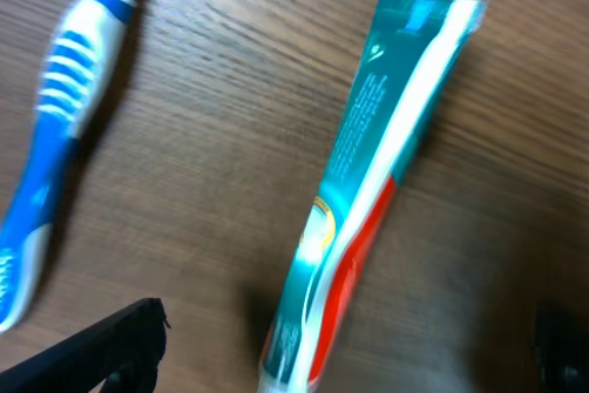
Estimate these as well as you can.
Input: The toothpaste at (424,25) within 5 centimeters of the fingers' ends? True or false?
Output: False
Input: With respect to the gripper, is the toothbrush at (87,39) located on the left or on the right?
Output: Looks like left.
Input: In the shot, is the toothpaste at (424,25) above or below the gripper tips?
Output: In the shot, the toothpaste at (424,25) is above the gripper tips.
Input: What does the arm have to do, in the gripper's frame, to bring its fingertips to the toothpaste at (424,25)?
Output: You'd move 0.8 inches right, 2.6 inches up and 1.3 inches forward.
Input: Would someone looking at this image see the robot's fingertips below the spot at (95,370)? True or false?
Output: False.
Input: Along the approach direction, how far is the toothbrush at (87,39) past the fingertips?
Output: About 1.3 inches along the axis.
